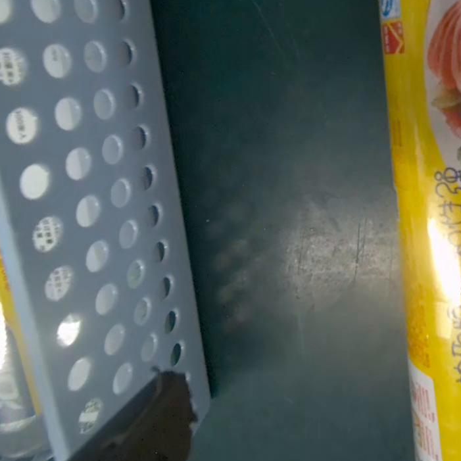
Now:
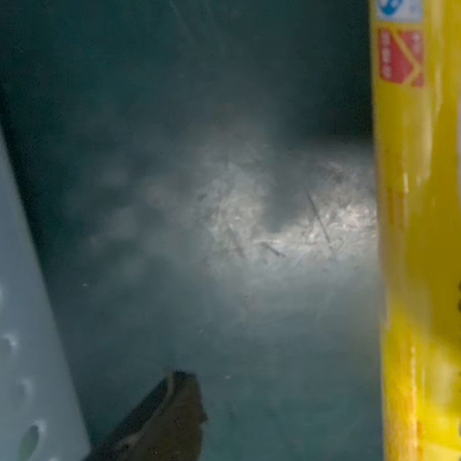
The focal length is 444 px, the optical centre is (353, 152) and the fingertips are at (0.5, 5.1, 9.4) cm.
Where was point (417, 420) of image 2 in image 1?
[419, 284]
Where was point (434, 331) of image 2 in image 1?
[423, 213]
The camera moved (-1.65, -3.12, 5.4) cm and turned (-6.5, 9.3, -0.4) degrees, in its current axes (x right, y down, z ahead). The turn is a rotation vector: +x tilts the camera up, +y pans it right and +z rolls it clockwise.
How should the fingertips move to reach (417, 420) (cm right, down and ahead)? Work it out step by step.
Match in image 1: (419, 284)
Lens distortion: small
With the camera's turn undone = (419, 284) rotated by (6.5, -9.3, 0.4) degrees = (345, 230)
Disparity in y = 230 − 420 = -190 px
Pixels from centre = 230 − 152 = 78 px
Depth = (focal length × move down − pixels from centre × move ahead) / disparity = (444 × (-3.12) − 78 × 5.4) / (-190) = (-1385.28 − 421.2) / (-190) = -1806.48 / (-190) = 9.5 cm
Right of the camera ≈ 1.4 cm
Down from the camera ≈ 5.4 cm
Offset = (right, down, depth) − fingertips = (1.4, 5.4, 9.5) − (0.5, 5.1, 9.4) = (0.9, 0.3, 0.1) cm
Between the fingers? yes
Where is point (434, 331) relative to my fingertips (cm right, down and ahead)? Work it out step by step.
Match in image 1: (423, 213)
Lens distortion: small
With the camera's turn undone = (423, 213) rotated by (6.5, -9.3, 0.4) degrees = (350, 162)
Disparity in y = 162 − 331 = -169 px
Pixels from centre = 162 − 152 = 10 px
Depth = (focal length × move down − pixels from centre × move ahead) / disparity = (444 × (-3.12) − 10 × 5.4) / (-169) = (-1385.28 − 54) / (-169) = -1439.28 / (-169) = 8.5 cm
Right of the camera ≈ 1.5 cm
Down from the camera ≈ 3.2 cm
Offset = (right, down, depth) − fingertips = (1.5, 3.2, 8.5) − (0.5, 5.1, 9.4) = (1.0, -1.9, -0.9) cm
Between the fingers? no
